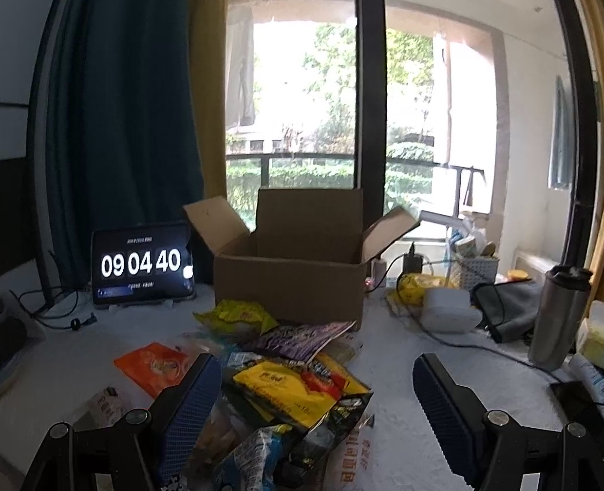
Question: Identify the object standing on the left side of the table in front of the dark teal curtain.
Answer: It is a tablet-like screen showing a digital clock.

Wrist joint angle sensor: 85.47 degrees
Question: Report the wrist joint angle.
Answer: 85.47 degrees

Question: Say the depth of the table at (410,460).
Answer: Around 244 millimetres.

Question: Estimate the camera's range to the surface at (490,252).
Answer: Around 575 millimetres.

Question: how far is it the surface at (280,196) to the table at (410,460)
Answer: Around 637 millimetres.

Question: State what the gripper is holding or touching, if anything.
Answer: Nothing is clearly held.

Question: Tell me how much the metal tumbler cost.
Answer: I can't tell the tumbler's price from the photo.

